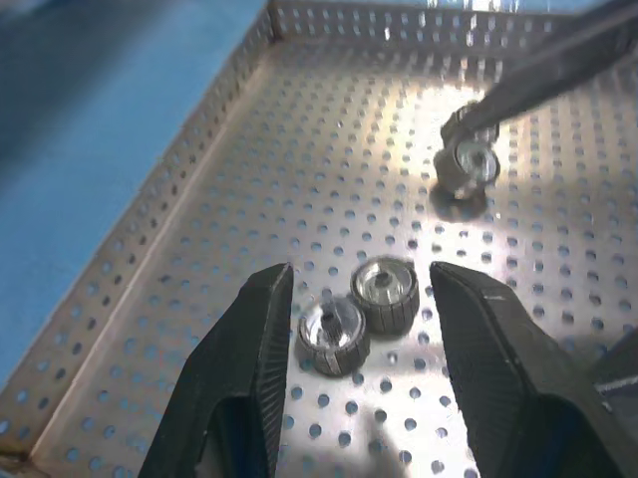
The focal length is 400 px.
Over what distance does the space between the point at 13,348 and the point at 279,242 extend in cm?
16.0

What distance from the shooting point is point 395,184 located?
0.263m

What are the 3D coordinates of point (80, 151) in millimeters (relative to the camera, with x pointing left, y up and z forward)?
(184, 68, 299)

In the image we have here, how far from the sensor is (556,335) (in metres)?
0.199

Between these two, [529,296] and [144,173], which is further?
[144,173]

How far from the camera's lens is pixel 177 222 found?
0.260 m

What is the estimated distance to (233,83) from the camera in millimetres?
316

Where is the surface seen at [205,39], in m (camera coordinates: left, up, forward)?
(0.109, 0.192, 0.371)

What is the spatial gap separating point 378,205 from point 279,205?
0.211 feet

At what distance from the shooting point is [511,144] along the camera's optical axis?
27.3 centimetres

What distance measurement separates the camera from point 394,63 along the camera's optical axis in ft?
1.088

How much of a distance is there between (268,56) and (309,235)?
0.197 metres

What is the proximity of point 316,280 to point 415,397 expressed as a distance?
8.1 centimetres

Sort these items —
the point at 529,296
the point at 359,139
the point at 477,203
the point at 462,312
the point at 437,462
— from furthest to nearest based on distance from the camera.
the point at 359,139 > the point at 477,203 > the point at 529,296 > the point at 437,462 > the point at 462,312

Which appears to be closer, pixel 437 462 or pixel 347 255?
pixel 437 462

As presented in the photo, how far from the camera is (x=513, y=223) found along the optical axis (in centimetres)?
23.9

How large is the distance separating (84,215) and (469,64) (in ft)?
1.041

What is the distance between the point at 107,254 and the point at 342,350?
143 millimetres

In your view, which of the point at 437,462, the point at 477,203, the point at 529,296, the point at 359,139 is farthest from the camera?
the point at 359,139

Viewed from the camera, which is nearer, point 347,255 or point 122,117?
point 347,255

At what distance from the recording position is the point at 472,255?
0.232 metres

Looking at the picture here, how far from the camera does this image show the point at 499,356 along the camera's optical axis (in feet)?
0.217

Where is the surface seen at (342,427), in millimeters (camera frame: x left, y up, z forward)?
(-11, -89, 185)
